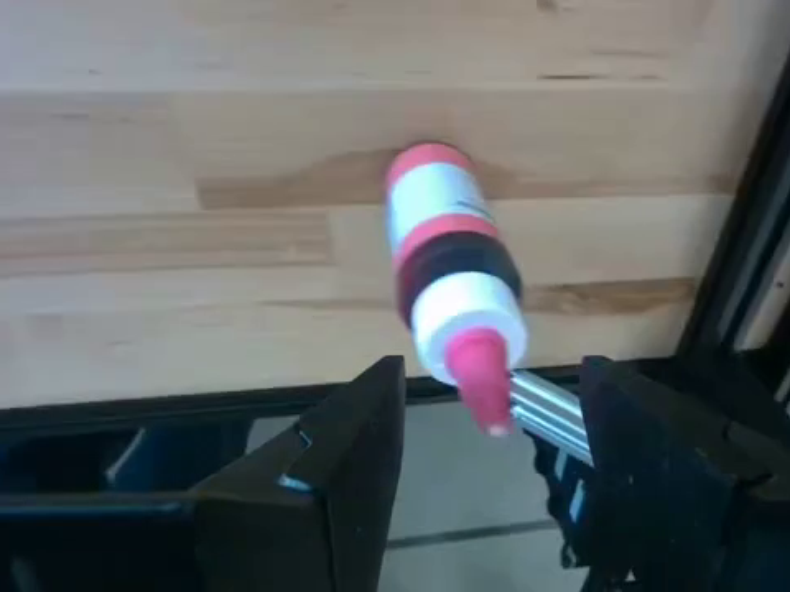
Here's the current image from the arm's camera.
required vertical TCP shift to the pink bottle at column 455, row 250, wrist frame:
Up by 1.4 centimeters
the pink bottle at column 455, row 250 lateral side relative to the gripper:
Left
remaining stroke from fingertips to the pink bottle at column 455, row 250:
5.1 centimeters
